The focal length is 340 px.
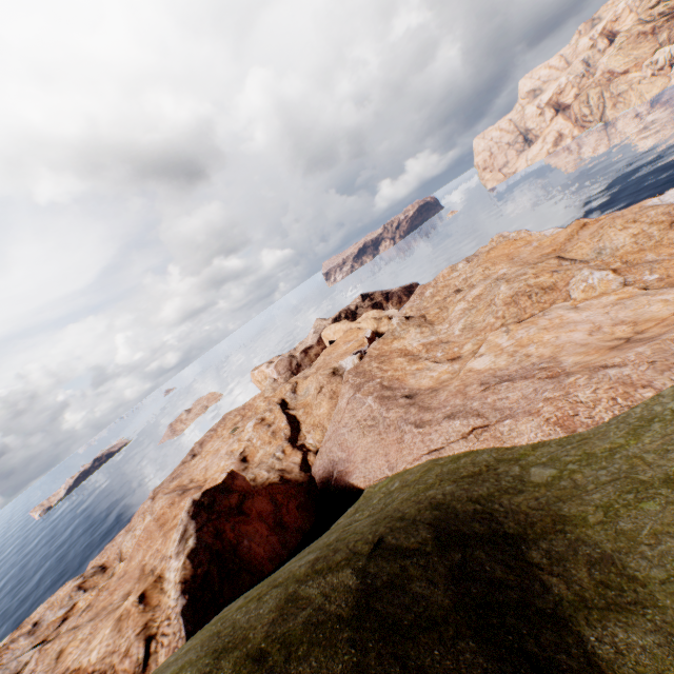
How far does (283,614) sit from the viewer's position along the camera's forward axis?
895 centimetres

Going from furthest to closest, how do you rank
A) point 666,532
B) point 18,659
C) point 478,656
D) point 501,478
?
point 18,659, point 501,478, point 666,532, point 478,656

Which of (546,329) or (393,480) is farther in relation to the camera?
(546,329)

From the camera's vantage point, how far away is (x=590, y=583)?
8938 millimetres

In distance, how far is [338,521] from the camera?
22.2 m

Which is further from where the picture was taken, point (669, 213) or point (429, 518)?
point (669, 213)

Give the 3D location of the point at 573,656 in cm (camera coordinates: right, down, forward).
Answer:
(514, 695, 733)

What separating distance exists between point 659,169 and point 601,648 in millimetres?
97898

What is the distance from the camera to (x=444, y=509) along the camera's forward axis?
46.4 feet

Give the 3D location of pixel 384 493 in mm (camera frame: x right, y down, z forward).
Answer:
(3159, 10311, 22219)

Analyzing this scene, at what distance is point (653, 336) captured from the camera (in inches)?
758

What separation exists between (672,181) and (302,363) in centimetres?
8016

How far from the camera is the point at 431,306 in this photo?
51750mm

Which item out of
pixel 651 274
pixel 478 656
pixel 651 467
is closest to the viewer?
pixel 478 656

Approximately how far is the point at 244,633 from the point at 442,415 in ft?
62.2

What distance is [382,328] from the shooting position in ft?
232

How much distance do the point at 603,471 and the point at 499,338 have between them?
16.4 m

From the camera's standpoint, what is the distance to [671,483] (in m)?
11.2

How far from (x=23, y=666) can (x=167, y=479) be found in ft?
132

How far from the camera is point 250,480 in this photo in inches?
1453

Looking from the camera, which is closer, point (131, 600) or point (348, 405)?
point (131, 600)

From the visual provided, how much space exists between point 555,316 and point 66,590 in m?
54.4

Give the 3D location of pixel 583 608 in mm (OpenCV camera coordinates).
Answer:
(6086, 6683, 8305)
